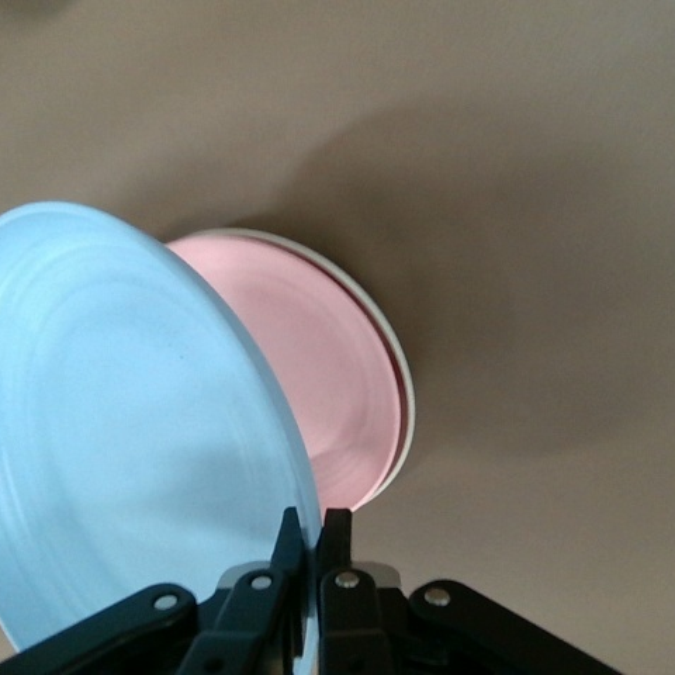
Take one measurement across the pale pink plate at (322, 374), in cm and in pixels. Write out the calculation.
Actual size ≈ 16.4 cm
Edge pixels: (246, 230), (393, 478)
Apparent size = √((393 - 246)² + (478 - 230)²) = 288 px
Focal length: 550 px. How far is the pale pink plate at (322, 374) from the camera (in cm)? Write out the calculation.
Depth = focal length · actual size / apparent size = 550 · 16.4 / 288 = 31.3 cm
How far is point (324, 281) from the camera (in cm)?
28.8
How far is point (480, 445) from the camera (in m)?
0.334
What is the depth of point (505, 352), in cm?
30.5
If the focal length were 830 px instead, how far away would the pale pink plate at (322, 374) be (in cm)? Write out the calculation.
Depth = focal length · actual size / apparent size = 830 · 16.4 / 288 = 47.3 cm
